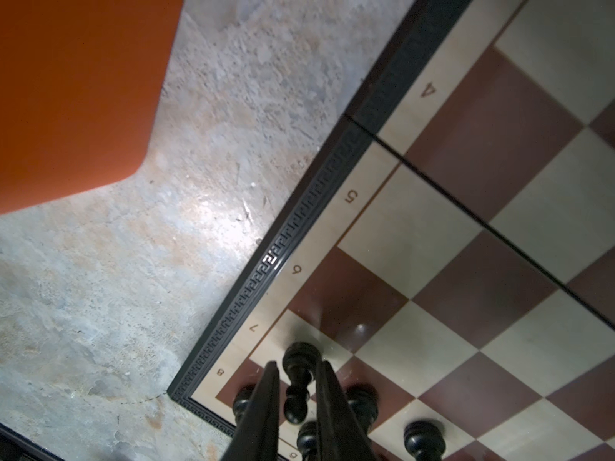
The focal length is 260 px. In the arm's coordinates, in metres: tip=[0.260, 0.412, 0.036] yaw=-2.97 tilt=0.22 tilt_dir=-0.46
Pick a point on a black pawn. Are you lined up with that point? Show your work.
Black pawn: at (302, 356)
Where the gripper would land: (293, 375)
Offset right in the picture ≈ 0.002 m
Offset up in the picture ≈ 0.002 m
Picture right, in the arm's axes = (cos(yaw), sin(yaw)) = (cos(-2.97), sin(-2.97)) = (-0.985, -0.171)
Picture up, in the arm's axes = (-sin(yaw), cos(yaw)) = (0.171, -0.985)
Move = offset right × picture right + offset up × picture up = 0.002 × (-0.985, -0.171) + 0.002 × (0.171, -0.985) = (-0.002, -0.002) m
Goal = tip + move = (0.260, 0.412) + (-0.002, -0.002) = (0.258, 0.410) m
Length of the move = √((-0.002)² + (-0.002)²) = 0.003 m
Lined up (within 0.02 m)? 0.003 < 0.02, so yes
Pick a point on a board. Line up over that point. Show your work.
Board: at (453, 256)
Where the gripper would land: (293, 375)
Offset right in the picture ≈ 0.049 m
Offset up in the picture ≈ 0.043 m
Picture right, in the arm's axes = (cos(yaw), sin(yaw)) = (cos(-2.97), sin(-2.97)) = (-0.985, -0.171)
Picture up, in the arm's axes = (-sin(yaw), cos(yaw)) = (0.171, -0.985)
Move = offset right × picture right + offset up × picture up = 0.049 × (-0.985, -0.171) + 0.043 × (0.171, -0.985) = (-0.041, -0.051) m
Goal = tip + move = (0.260, 0.412) + (-0.041, -0.051) = (0.219, 0.361) m
Length of the move = √((-0.041)² + (-0.051)²) = 0.065 m
Lined up to begin with (within 0.02 m)? 0.065 ≥ 0.02, so no
